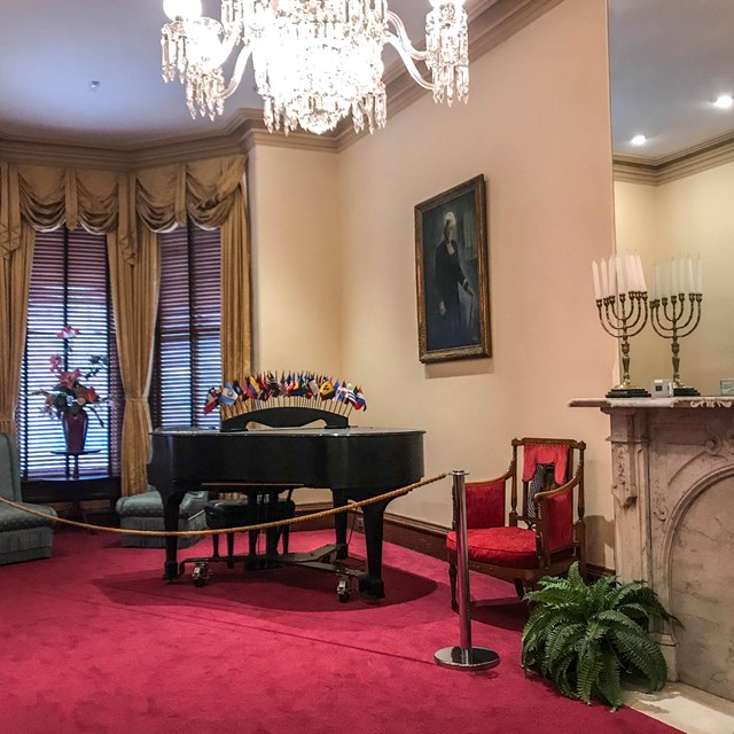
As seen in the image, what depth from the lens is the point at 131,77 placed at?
625 centimetres

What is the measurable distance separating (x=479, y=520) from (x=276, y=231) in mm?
3781

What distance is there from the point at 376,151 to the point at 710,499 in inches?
178

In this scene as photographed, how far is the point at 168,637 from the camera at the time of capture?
3.87 meters

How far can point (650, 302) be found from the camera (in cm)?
371

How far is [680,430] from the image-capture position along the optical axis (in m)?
3.15

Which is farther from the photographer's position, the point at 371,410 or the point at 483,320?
the point at 371,410

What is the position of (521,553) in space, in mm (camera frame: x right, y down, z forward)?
(751, 907, 3814)

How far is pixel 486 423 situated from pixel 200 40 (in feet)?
9.68

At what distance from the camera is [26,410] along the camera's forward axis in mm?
7344

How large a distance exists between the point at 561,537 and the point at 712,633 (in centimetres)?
97

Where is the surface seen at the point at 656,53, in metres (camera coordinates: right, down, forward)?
(1.41, -1.53, 3.82)

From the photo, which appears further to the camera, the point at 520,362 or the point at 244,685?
the point at 520,362

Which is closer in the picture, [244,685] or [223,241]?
[244,685]

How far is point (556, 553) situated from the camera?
13.0 ft

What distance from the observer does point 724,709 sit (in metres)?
2.90

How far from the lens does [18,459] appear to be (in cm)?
662

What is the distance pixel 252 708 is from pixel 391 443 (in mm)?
1688

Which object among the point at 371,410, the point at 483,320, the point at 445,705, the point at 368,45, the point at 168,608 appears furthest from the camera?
the point at 371,410

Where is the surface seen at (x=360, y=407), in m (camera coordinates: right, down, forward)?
(-0.04, 0.27, 5.21)

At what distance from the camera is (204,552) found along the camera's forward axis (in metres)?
6.03

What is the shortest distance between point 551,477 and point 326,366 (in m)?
3.30

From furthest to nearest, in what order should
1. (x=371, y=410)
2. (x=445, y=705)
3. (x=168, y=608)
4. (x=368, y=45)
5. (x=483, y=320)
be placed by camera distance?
1. (x=371, y=410)
2. (x=483, y=320)
3. (x=168, y=608)
4. (x=368, y=45)
5. (x=445, y=705)
